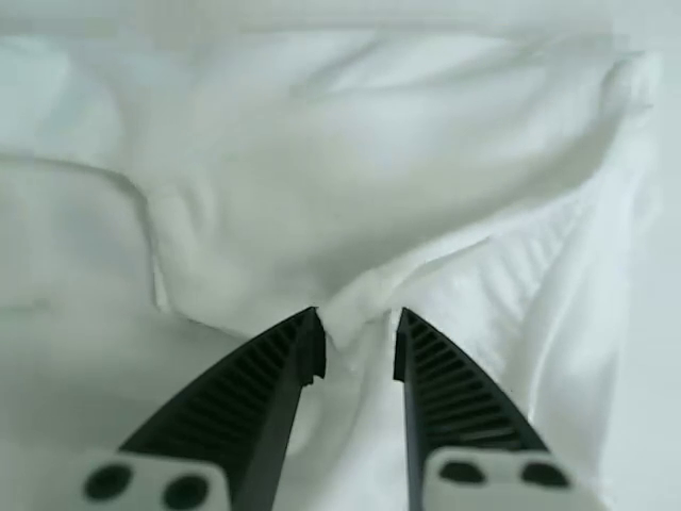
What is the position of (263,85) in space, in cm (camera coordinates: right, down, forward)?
(-2.2, -5.1, 15.1)

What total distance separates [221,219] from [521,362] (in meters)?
0.10

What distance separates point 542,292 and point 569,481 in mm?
82

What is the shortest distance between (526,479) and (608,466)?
0.11m

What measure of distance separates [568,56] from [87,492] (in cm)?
16.6

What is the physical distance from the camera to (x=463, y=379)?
0.334ft

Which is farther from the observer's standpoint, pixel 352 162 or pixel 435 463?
pixel 352 162

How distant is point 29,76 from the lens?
0.14m

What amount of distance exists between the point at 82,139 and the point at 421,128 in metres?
0.10

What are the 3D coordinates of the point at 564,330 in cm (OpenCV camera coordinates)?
(7.0, 2.5, 14.9)

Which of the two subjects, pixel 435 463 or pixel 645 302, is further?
pixel 645 302

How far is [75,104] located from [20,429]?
10.4cm

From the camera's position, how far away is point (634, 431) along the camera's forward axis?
161 mm

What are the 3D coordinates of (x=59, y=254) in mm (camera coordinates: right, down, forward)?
(-85, 2, 150)

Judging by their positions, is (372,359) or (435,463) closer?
(435,463)

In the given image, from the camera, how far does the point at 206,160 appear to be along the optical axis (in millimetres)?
145

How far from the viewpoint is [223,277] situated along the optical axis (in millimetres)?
147

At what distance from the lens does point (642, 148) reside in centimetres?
15.2

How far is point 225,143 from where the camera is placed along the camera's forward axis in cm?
14.6

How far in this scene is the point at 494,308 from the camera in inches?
5.83

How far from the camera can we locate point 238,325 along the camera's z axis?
5.77 inches
